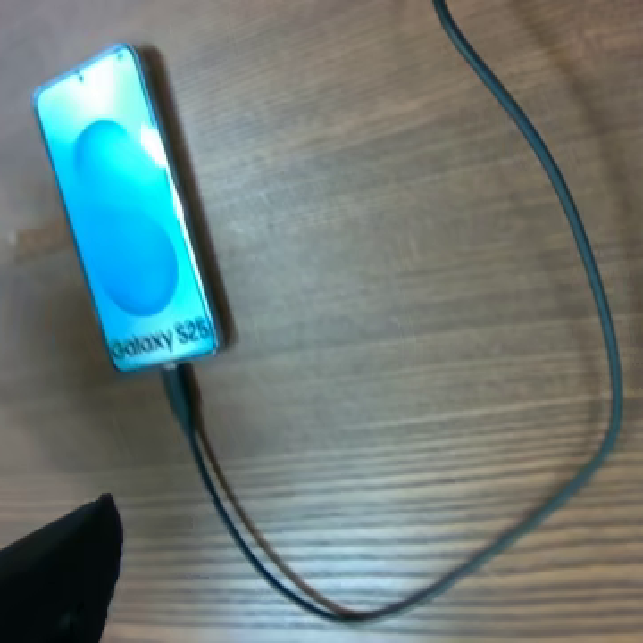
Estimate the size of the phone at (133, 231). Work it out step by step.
Physical size ≈ 14.5 cm
Endpoints: (83, 65), (173, 362)
Size in the image = √((173 - 83)² + (362 - 65)²) = 310 px
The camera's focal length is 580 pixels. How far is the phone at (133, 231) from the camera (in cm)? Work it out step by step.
Distance from the camera = focal length × physical size / size in the image = 580 × 14.5 / 310 = 27.1 cm
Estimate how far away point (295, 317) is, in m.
0.261
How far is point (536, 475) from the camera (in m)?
0.237
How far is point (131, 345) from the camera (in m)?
0.285
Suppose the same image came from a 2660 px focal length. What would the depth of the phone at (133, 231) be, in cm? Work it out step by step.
Distance from the camera = focal length × physical size / size in the image = 2660 × 14.5 / 310 = 124.4 cm
